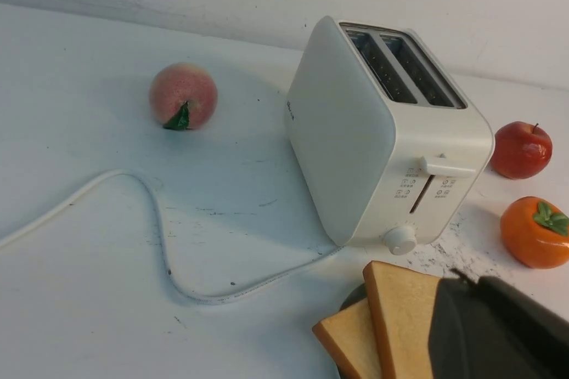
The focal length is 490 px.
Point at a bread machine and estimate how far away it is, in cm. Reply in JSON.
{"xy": [390, 133], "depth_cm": 42.2}
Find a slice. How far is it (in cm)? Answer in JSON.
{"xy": [343, 331], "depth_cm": 40.9}
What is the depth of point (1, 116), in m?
0.532
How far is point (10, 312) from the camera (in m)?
0.385
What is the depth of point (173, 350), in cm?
39.8
